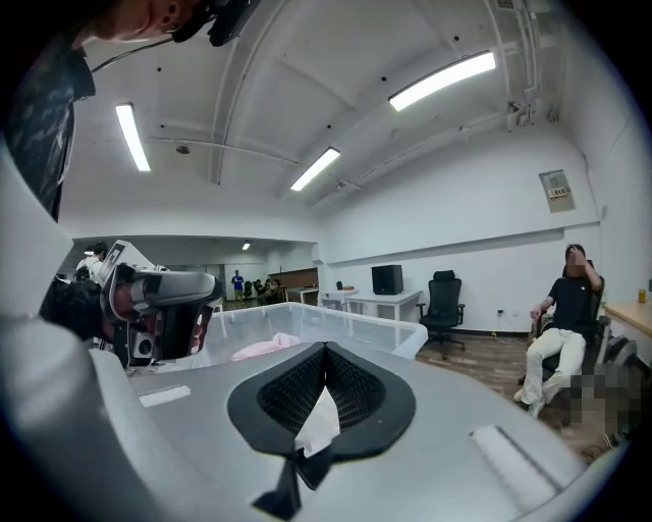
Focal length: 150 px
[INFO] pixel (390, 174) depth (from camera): 265.6cm
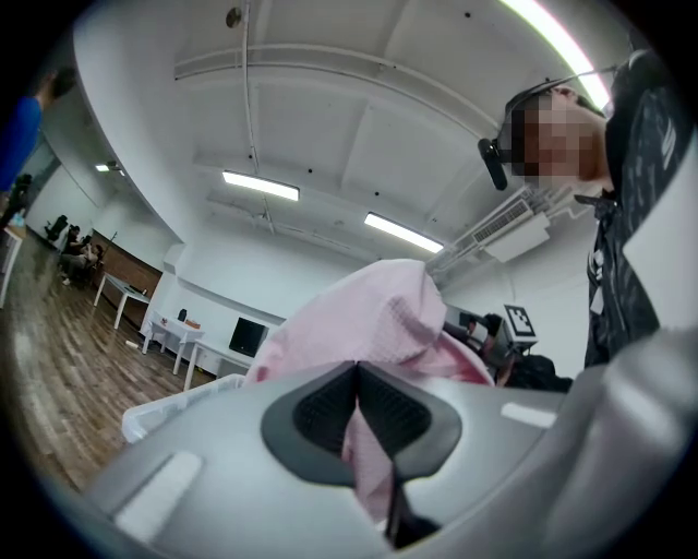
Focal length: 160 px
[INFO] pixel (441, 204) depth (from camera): 208.7cm
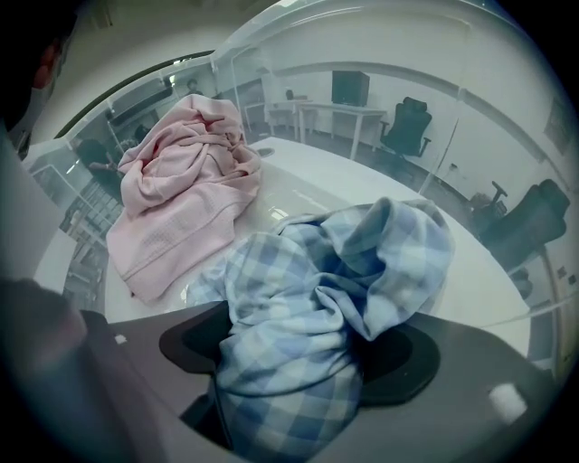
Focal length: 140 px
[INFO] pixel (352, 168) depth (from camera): 25.4cm
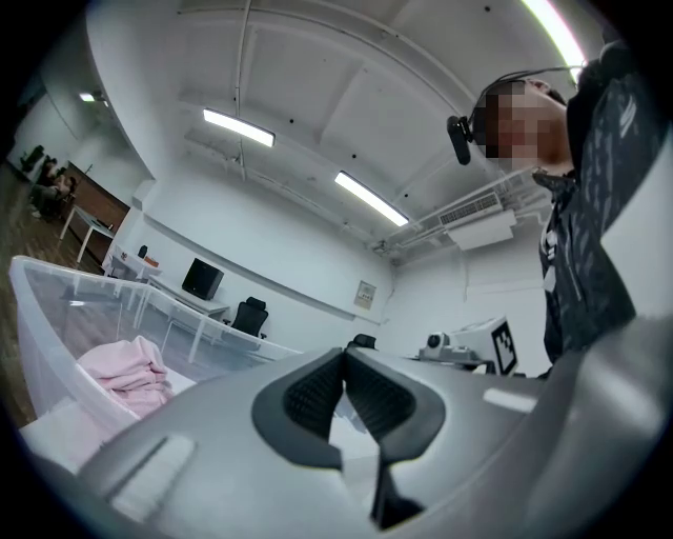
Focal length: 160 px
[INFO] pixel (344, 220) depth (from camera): 291.6cm
